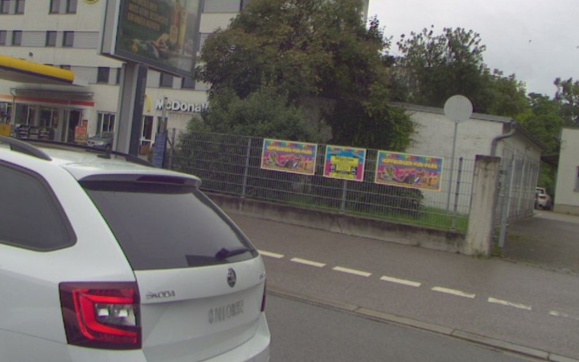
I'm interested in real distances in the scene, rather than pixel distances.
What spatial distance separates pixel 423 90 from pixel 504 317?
3127 cm

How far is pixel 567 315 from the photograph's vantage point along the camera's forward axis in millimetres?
8763

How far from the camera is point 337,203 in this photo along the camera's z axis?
14.4 m

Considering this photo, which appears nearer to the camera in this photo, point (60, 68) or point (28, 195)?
point (28, 195)

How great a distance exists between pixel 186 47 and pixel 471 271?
10874 millimetres

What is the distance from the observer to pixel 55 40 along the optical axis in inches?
2136

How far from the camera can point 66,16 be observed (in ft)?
166

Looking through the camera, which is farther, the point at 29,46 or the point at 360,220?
the point at 29,46

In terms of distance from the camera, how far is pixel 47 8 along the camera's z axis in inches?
2030

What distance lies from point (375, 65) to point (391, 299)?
1019 centimetres

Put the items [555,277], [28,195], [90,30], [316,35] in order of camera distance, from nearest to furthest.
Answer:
1. [28,195]
2. [555,277]
3. [316,35]
4. [90,30]

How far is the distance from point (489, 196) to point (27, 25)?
49903mm

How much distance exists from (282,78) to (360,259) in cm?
775

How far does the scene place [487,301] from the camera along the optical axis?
9081mm

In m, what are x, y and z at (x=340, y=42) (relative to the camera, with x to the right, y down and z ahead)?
(1.25, -3.42, 16.73)

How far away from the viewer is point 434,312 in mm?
8078

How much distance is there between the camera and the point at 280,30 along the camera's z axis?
1736cm

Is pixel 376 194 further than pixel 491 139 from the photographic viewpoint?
No

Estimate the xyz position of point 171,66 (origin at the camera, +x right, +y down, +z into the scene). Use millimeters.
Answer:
(-3338, -3122, 17802)

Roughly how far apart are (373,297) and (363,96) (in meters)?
10.5

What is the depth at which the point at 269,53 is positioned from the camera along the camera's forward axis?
633 inches

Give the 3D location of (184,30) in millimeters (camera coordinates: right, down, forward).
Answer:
(-3052, -4186, 18276)

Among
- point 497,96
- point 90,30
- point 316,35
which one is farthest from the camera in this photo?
point 90,30
